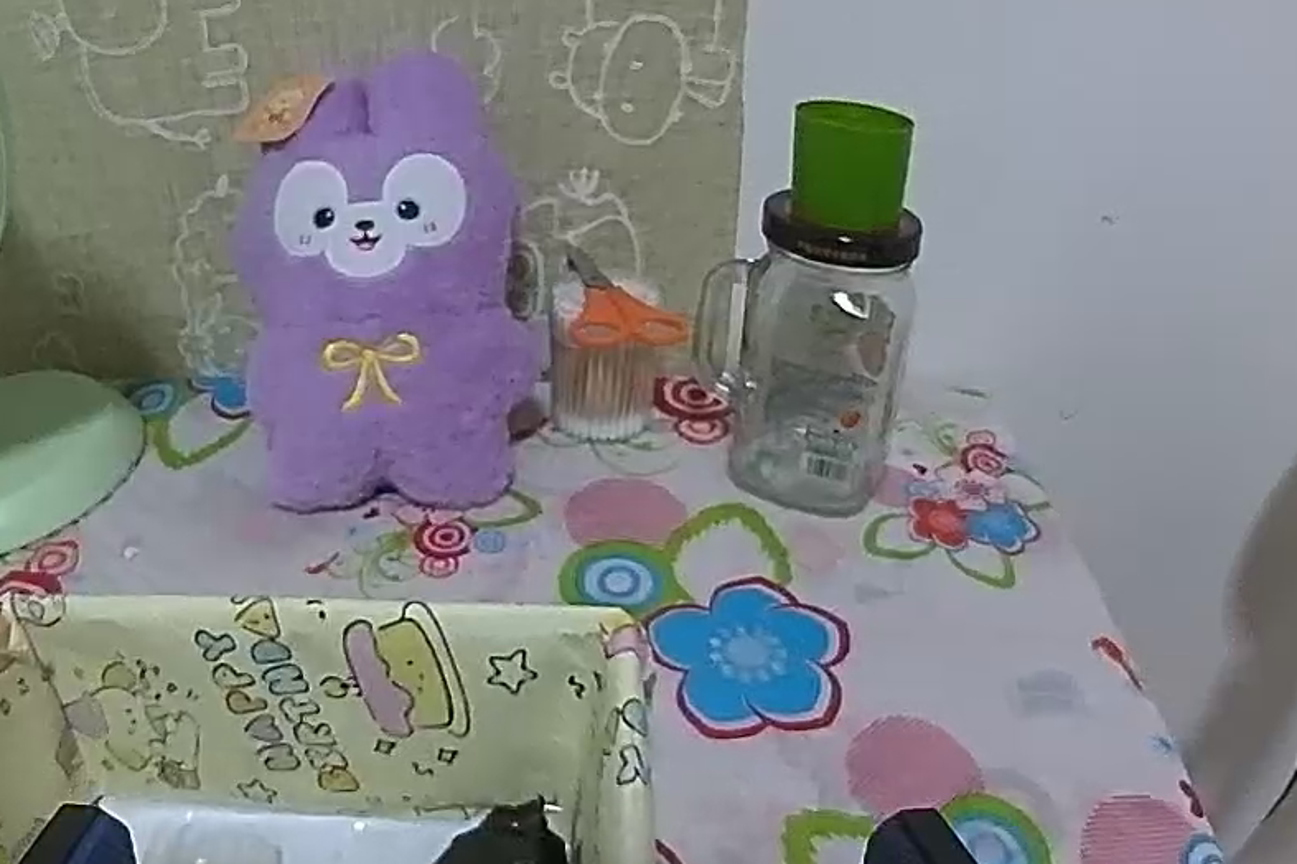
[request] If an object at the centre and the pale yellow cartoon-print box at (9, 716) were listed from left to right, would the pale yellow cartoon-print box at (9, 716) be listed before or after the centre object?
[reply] before
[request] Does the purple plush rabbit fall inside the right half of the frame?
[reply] no
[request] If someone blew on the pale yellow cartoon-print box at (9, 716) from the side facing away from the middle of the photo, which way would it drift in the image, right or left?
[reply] right
